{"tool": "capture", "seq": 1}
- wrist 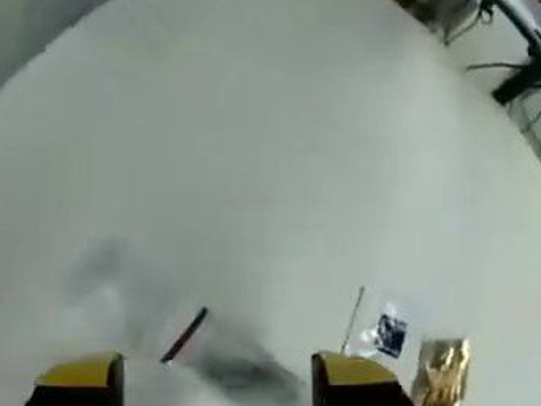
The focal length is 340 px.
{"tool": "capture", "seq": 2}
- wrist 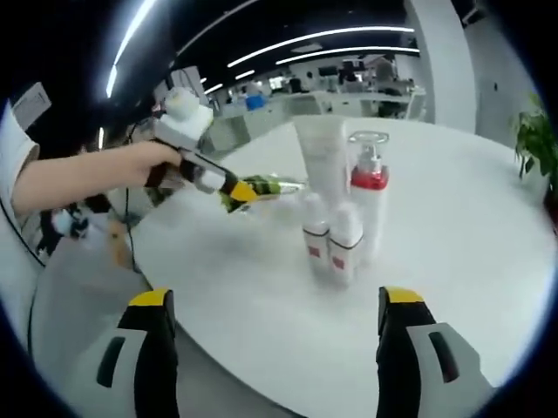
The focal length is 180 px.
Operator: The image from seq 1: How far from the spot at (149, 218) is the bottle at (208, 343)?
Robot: 6.4 cm
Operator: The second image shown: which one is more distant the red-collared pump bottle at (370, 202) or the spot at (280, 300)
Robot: the spot at (280, 300)
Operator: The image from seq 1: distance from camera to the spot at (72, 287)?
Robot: 12.3 cm
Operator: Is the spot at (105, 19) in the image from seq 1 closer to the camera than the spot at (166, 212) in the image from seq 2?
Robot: yes
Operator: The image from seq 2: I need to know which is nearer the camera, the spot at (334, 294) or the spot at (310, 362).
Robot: the spot at (310, 362)
